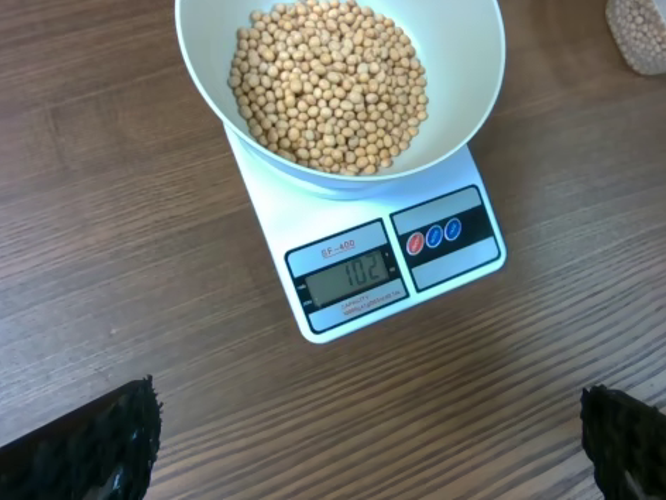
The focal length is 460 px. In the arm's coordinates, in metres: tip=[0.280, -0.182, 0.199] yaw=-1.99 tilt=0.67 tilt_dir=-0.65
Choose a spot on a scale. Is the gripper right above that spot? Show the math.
Scale: at (376, 252)
Spot straight below the gripper: (320, 359)
Offset right in the picture: about 0.033 m
Offset up in the picture: about 0.069 m
Picture right, in the arm's axes = (cos(yaw), sin(yaw)) = (cos(-1.99), sin(-1.99)) = (-0.407, -0.913)
Picture up, in the arm's axes = (-sin(yaw), cos(yaw)) = (0.913, -0.407)
Move = offset right * picture right + offset up * picture up = 0.033 * (-0.407, -0.913) + 0.069 * (0.913, -0.407) = (0.050, -0.058) m
Target = tip + move = (0.280, -0.182) + (0.050, -0.058) = (0.330, -0.240) m
Length of the move = sqrt(0.050^2 + (-0.058)^2) = 0.077 m
Lined up (within 0.02 m)? 0.077 >= 0.02, so no
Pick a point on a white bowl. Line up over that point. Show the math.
White bowl: at (452, 21)
Spot straight below the gripper: (320, 359)
Offset right in the picture: about 0.067 m
Offset up in the picture: about 0.203 m
Picture right, in the arm's axes = (cos(yaw), sin(yaw)) = (cos(-1.99), sin(-1.99)) = (-0.407, -0.913)
Picture up, in the arm's axes = (-sin(yaw), cos(yaw)) = (0.913, -0.407)
Move = offset right * picture right + offset up * picture up = 0.067 * (-0.407, -0.913) + 0.203 * (0.913, -0.407) = (0.158, -0.144) m
Target = tip + move = (0.280, -0.182) + (0.158, -0.144) = (0.438, -0.326) m
Length of the move = sqrt(0.158^2 + (-0.144)^2) = 0.214 m
Lined up before the move (within 0.02 m)? 0.214 >= 0.02, so no
